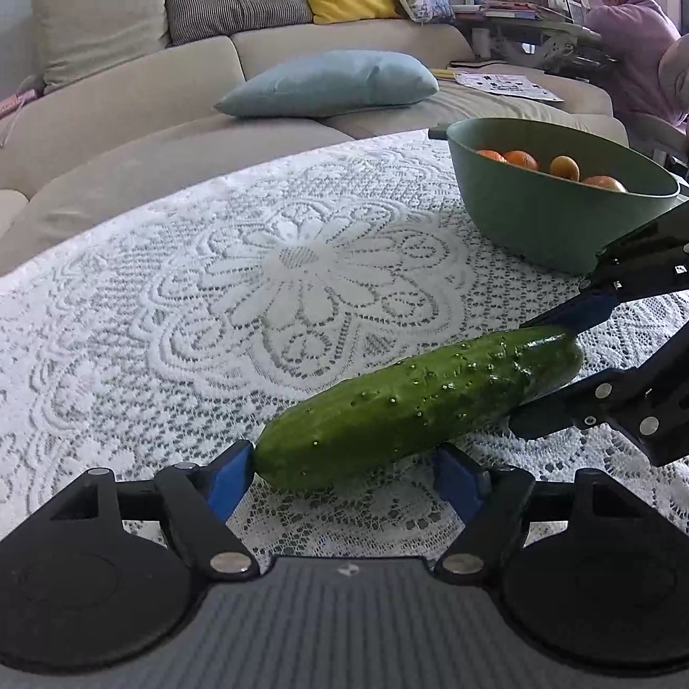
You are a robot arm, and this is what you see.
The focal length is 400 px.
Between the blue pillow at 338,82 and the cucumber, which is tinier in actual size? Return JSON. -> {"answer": "cucumber"}
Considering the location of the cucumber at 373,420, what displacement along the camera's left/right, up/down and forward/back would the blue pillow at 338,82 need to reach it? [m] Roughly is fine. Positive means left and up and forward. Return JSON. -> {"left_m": -0.03, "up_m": -0.55, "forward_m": -0.50}
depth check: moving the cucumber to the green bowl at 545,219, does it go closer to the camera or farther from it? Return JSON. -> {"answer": "farther"}
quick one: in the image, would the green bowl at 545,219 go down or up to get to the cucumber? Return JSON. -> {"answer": "down"}
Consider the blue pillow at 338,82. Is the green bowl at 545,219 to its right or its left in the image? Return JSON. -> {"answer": "right"}
